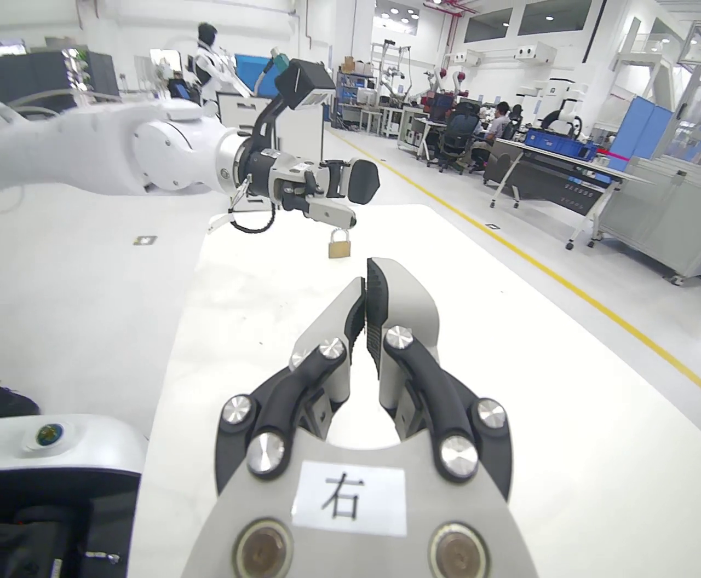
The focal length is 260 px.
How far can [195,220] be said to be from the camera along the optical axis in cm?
220.4

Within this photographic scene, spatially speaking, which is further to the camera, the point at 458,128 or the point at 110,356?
the point at 458,128

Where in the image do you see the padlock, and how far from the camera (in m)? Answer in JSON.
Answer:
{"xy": [339, 247], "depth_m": 0.515}

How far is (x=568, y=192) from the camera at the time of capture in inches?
92.72

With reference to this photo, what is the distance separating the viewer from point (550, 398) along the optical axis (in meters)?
0.297

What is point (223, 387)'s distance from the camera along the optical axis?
0.294 meters

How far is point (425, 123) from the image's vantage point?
457.7cm

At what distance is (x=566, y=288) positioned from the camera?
1.784m

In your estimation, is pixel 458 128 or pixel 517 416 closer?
pixel 517 416

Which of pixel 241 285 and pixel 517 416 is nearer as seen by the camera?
pixel 517 416

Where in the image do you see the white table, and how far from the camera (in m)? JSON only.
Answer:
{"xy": [493, 338], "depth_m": 0.372}

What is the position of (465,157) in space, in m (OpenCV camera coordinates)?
(1.999, -2.095, 4.506)

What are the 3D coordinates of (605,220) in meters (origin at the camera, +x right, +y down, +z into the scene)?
(2.535, -0.558, 2.450)

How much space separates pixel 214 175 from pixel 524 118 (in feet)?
16.155

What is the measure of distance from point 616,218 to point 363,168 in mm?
3289

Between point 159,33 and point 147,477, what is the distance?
7281mm

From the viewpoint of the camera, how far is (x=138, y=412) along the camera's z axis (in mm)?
907

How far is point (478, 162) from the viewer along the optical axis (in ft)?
14.711

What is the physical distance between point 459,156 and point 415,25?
13.191 feet
